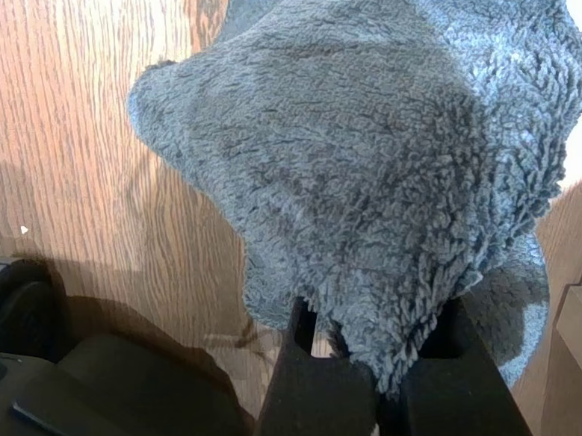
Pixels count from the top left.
**Question:** Along the camera's depth axis, how much farther is pixel x=553, y=353 than pixel x=7, y=319?
a) 3 centimetres
b) 5 centimetres
c) 13 centimetres
d) 8 centimetres
**Answer:** c) 13 centimetres

**Question:** How far off is pixel x=7, y=4 from whoever took this picture?
a) 29 centimetres
b) 43 centimetres
c) 20 centimetres
**Answer:** b) 43 centimetres

**Question:** Say which is nearer to the lens: pixel x=579, y=295 or pixel x=573, y=429.
a) pixel x=579, y=295
b) pixel x=573, y=429
**Answer:** a) pixel x=579, y=295

**Question:** depth from camera for pixel x=559, y=241
a) 90 centimetres
b) 49 centimetres
**Answer:** b) 49 centimetres

**Question:** What is the distance between the camera and pixel x=155, y=357?
a) 30 centimetres
b) 52 centimetres
c) 90 centimetres
d) 156 centimetres
**Answer:** b) 52 centimetres

**Question:** Measure how far pixel x=7, y=4 and pixel x=155, y=357 are from each other.
a) 20 centimetres
b) 36 centimetres
**Answer:** b) 36 centimetres

